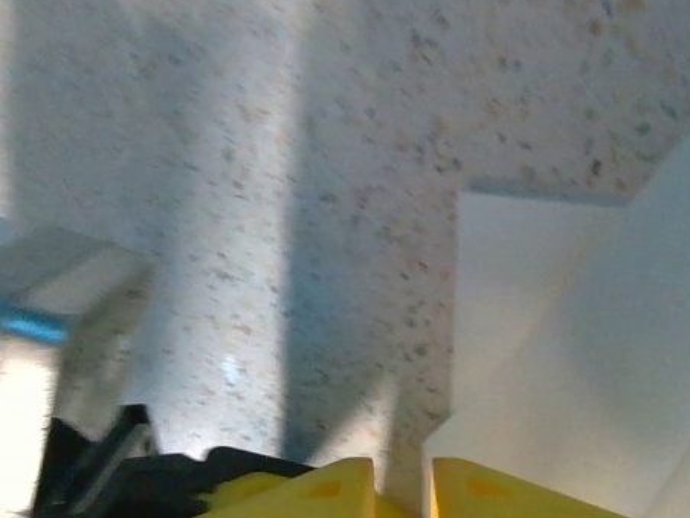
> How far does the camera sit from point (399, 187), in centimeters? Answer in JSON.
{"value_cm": 14}
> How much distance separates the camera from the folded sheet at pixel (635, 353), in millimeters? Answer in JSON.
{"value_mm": 108}
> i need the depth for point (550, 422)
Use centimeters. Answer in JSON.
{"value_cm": 12}
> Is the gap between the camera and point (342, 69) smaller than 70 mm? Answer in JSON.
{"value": false}
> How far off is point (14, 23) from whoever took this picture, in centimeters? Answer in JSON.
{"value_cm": 28}
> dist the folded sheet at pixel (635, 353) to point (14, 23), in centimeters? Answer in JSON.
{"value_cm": 29}
